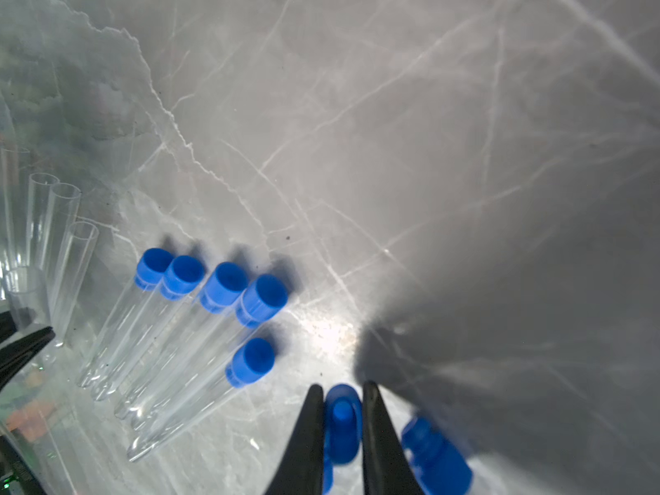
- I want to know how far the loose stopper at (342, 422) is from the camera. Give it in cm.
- 8.7 cm
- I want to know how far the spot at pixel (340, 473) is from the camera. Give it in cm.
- 12.0 cm
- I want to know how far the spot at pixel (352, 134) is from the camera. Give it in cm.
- 9.4 cm
